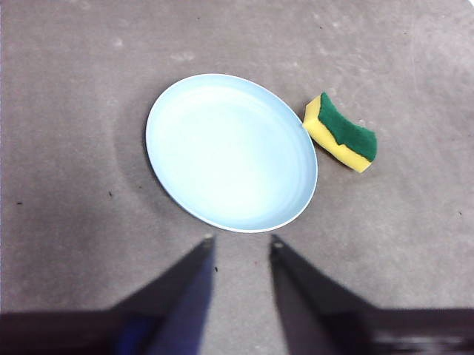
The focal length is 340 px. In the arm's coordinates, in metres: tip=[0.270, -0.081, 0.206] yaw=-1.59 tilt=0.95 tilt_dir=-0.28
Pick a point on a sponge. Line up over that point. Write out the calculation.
Sponge: pixel (348, 140)
Spot straight below the gripper: (166, 321)
Gap right in the image ≈ 0.205 m
Gap up in the image ≈ 0.221 m
Image right, in the arm's axes = (cos(yaw), sin(yaw)) = (cos(-1.59), sin(-1.59)) = (-0.019, -1.000)
Image up, in the arm's axes = (-sin(yaw), cos(yaw)) = (1.000, -0.019)
Move = gap right × image right + gap up × image up = 0.205 × (-0.019, -1.000) + 0.221 × (1.000, -0.019) = (0.217, -0.209) m
Goal = tip + move = (0.270, -0.081) + (0.217, -0.209) = (0.487, -0.290) m
Length of the move = √(0.217² + (-0.209)²) = 0.301 m
Lined up to begin with (within 0.02 m)? 0.301 ≥ 0.02, so no
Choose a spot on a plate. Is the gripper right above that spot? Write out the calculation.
Plate: pixel (231, 151)
Spot straight below the gripper: (166, 321)
Gap right in the image ≈ 0.053 m
Gap up in the image ≈ 0.186 m
Image right, in the arm's axes = (cos(yaw), sin(yaw)) = (cos(-1.59), sin(-1.59)) = (-0.019, -1.000)
Image up, in the arm's axes = (-sin(yaw), cos(yaw)) = (1.000, -0.019)
Move = gap right × image right + gap up × image up = 0.053 × (-0.019, -1.000) + 0.186 × (1.000, -0.019) = (0.185, -0.057) m
Goal = tip + move = (0.270, -0.081) + (0.185, -0.057) = (0.455, -0.138) m
Length of the move = √(0.185² + (-0.057)²) = 0.194 m
Lined up (within 0.02 m)? 0.194 ≥ 0.02, so no
